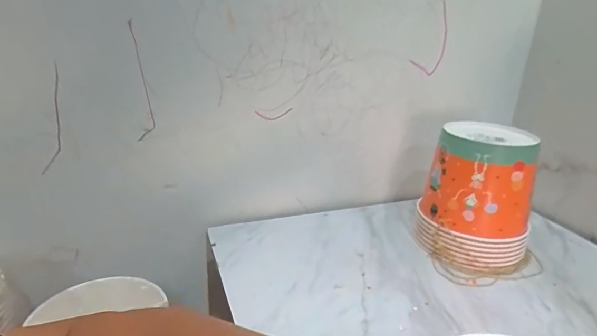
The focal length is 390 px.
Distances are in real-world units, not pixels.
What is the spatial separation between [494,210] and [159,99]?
0.615m

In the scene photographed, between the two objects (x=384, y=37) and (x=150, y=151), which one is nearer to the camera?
(x=150, y=151)

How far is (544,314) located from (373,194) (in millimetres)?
337

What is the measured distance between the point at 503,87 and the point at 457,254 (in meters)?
0.376

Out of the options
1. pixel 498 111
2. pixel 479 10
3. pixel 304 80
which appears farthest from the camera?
pixel 498 111

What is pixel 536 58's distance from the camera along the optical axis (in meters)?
0.755

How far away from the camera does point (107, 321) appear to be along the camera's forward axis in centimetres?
28.2

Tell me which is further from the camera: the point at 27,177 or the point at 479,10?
the point at 479,10

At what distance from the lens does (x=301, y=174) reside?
0.683m

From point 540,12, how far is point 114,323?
833 millimetres

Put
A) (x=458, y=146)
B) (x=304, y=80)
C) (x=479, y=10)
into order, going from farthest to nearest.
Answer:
(x=479, y=10)
(x=304, y=80)
(x=458, y=146)

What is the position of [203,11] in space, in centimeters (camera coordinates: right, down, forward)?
(-12.3, -20.2, 51.0)

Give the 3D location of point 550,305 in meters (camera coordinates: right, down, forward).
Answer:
(0.315, 0.172, 0.494)

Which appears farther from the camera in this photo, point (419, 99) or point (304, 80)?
point (419, 99)

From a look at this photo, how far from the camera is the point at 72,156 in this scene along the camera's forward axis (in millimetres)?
556

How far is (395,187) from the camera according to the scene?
75.5 cm

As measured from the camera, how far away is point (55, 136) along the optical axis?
1.751ft

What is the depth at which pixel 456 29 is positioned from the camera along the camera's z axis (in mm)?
678

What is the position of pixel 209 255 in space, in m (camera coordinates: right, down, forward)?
(-0.153, 0.150, 0.674)

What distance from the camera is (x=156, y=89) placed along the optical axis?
0.745 m

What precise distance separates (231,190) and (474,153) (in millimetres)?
367

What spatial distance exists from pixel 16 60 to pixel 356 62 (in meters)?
0.460

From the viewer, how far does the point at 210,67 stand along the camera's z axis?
2.132 ft
